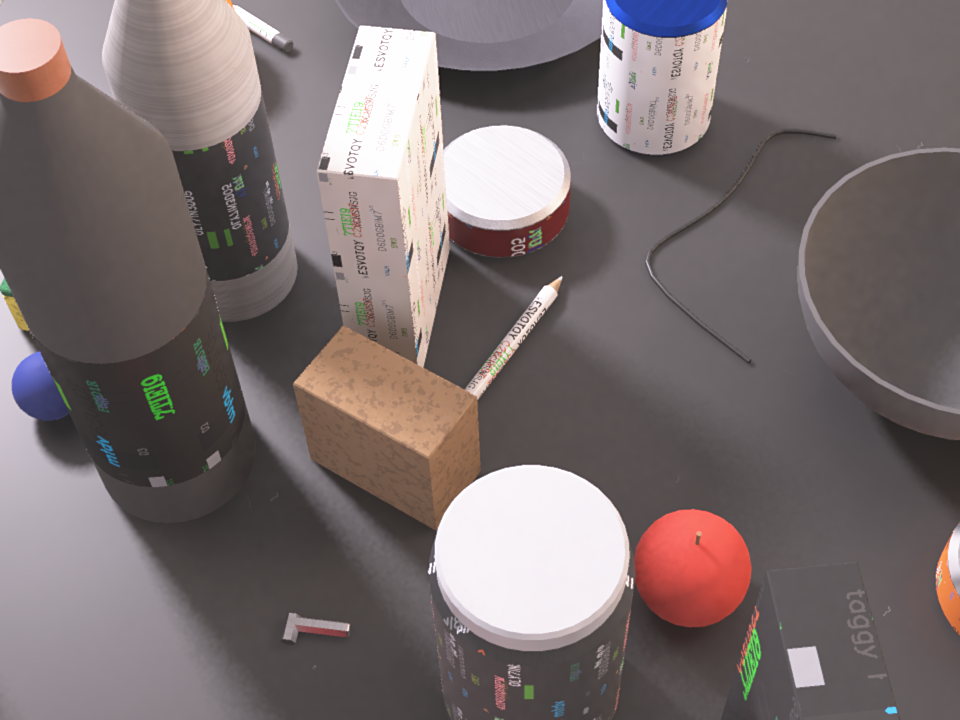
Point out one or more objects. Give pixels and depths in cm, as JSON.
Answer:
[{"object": "box", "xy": [388, 190], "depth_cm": 70.8}]

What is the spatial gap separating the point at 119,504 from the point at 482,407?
0.688 feet

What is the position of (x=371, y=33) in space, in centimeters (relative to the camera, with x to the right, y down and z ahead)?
(-5.6, -17.0, 75.8)

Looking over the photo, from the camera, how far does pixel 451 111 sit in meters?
0.971

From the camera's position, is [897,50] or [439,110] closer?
[439,110]

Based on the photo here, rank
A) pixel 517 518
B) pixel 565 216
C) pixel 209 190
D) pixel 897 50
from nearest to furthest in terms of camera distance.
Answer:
1. pixel 517 518
2. pixel 209 190
3. pixel 565 216
4. pixel 897 50

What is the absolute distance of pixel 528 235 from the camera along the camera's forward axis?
881 millimetres

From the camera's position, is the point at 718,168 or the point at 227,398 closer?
the point at 227,398

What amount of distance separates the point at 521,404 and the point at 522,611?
252 mm

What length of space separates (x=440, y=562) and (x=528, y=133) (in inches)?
14.86

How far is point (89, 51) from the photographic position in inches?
39.84

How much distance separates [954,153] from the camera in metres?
0.838

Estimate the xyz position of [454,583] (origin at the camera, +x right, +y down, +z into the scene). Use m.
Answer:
(-0.011, 0.093, 0.606)

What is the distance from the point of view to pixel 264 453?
0.824 meters

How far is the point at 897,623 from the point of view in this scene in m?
0.756

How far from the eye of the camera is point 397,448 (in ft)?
2.433

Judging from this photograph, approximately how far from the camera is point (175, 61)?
0.713m

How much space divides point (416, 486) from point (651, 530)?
0.124m
